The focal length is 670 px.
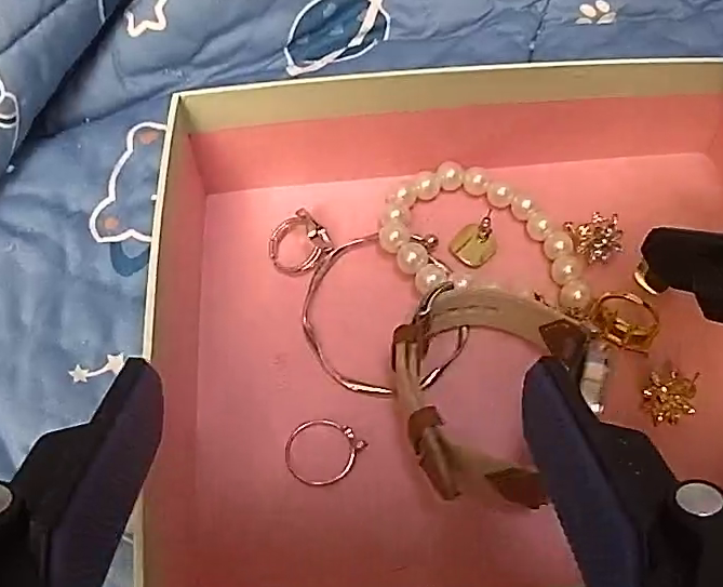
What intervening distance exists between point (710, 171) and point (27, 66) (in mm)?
255

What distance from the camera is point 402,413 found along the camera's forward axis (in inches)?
7.25

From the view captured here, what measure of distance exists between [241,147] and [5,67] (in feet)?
0.29

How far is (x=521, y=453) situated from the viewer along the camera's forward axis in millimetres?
180

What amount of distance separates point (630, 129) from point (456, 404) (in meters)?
0.12

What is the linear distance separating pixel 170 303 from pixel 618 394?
0.427 feet

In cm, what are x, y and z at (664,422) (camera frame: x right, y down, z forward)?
(9.0, 4.1, 18.3)

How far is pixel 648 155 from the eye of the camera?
0.23 m

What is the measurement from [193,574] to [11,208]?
0.14m

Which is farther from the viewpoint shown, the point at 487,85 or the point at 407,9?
the point at 407,9

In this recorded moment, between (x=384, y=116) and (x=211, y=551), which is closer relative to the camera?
(x=211, y=551)

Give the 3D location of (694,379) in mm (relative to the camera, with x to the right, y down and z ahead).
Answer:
(103, 30, 188)

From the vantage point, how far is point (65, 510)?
7.7 centimetres

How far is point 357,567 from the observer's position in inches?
6.53

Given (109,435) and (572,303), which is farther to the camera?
(572,303)

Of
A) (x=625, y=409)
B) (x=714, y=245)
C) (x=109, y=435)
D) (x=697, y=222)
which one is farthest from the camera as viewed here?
(x=697, y=222)

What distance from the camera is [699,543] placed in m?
0.07

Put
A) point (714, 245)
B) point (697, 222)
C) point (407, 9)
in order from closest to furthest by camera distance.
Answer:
point (714, 245), point (697, 222), point (407, 9)

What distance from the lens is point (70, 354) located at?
19.0cm

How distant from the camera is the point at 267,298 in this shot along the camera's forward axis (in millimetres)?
206

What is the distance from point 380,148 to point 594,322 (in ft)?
0.29

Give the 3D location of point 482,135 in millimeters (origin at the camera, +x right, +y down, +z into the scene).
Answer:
(41, -52, 215)

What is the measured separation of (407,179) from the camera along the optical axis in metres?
0.22
